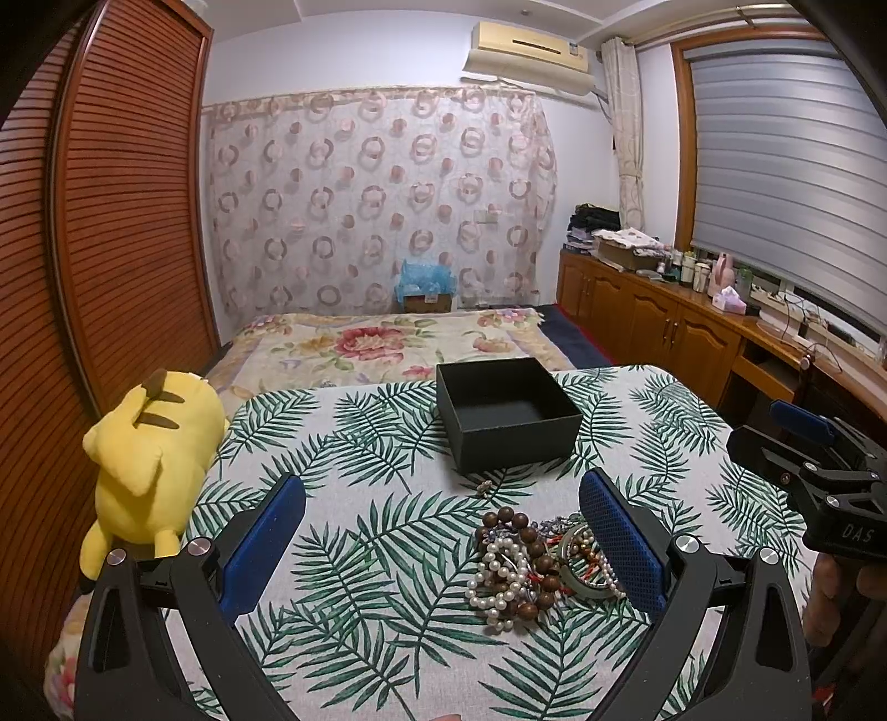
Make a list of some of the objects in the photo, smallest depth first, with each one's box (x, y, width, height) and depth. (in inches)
- black box: [436, 357, 146, 116], 16.4 in
- tissue box: [712, 286, 34, 29], 42.1 in
- wooden cabinet: [666, 307, 74, 101], 45.9 in
- pink bottle: [708, 253, 28, 45], 46.1 in
- wooden cabinet: [624, 287, 55, 81], 57.8 in
- cardboard box: [598, 240, 61, 31], 63.8 in
- wooden cabinet: [580, 267, 48, 96], 73.3 in
- cardboard box: [402, 293, 50, 20], 80.4 in
- blue plastic bag: [395, 262, 61, 42], 83.6 in
- wooden cabinet: [557, 262, 29, 59], 85.5 in

